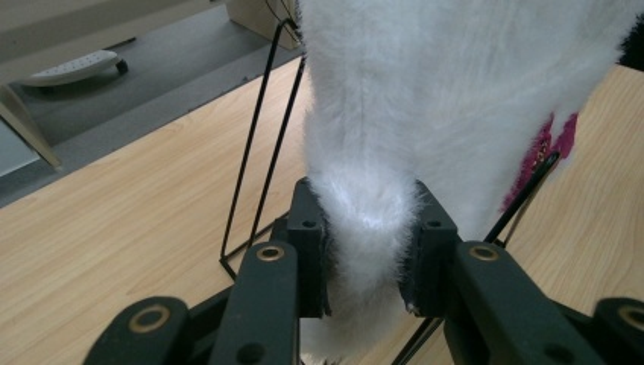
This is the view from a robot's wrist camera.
Is point (x=480, y=166) nearer the camera than the white fuzz at (x=424, y=92), or is it the reverse? Reply in plain English.
Answer: Of point (x=480, y=166) and the white fuzz at (x=424, y=92), nearest the camera position is the white fuzz at (x=424, y=92).
Is point (x=413, y=123) nearer the camera than point (x=515, y=242), or is it the reverse? Reply in plain English.
Answer: Of point (x=413, y=123) and point (x=515, y=242), nearest the camera position is point (x=413, y=123).
Is point (x=251, y=192) nearer the camera than point (x=436, y=157), or is it the reverse? Reply in plain English.
Answer: Of point (x=251, y=192) and point (x=436, y=157), nearest the camera position is point (x=436, y=157).
